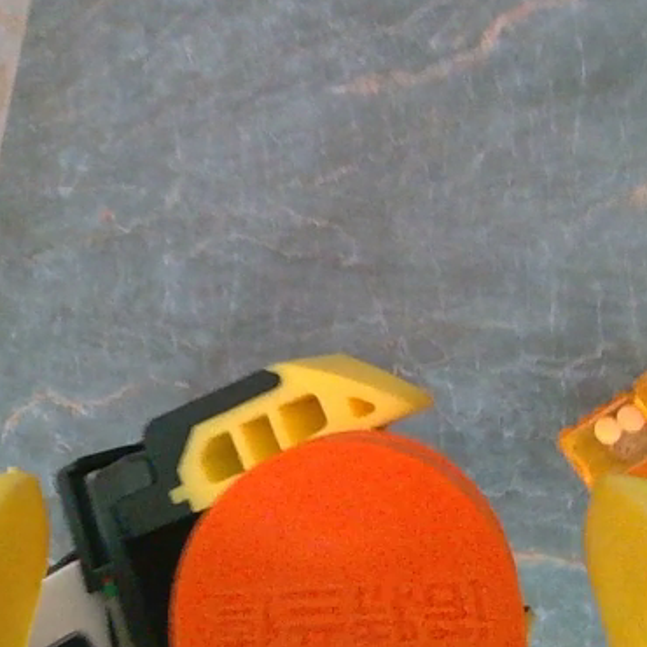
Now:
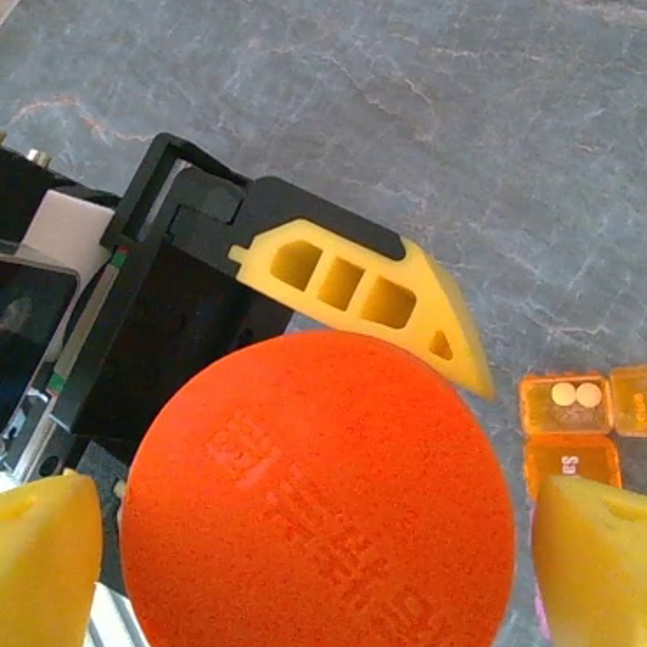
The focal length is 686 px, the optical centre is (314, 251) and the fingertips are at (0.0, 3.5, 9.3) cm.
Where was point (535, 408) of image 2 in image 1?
[591, 459]
